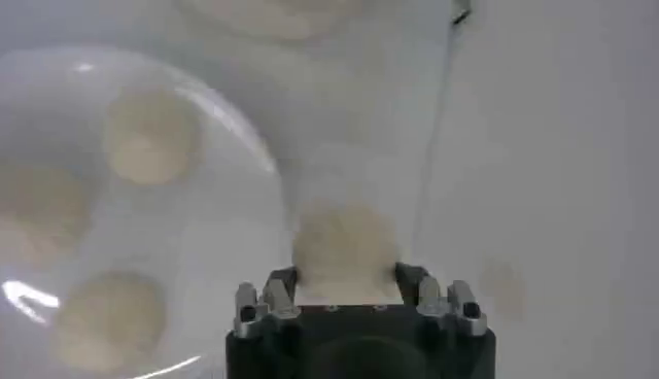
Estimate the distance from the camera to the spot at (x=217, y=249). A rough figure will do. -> approx. 0.37 meters
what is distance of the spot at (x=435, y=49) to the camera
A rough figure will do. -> approx. 0.51 meters
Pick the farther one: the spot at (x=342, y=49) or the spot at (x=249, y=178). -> the spot at (x=342, y=49)
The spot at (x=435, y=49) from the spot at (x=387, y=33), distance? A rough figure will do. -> approx. 0.09 meters
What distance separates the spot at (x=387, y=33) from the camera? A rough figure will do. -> approx. 0.47 meters
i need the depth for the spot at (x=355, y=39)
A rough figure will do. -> approx. 0.45 meters
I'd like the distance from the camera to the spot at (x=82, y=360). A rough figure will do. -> approx. 0.31 meters
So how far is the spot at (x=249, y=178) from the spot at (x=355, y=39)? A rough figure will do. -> approx. 0.24 meters
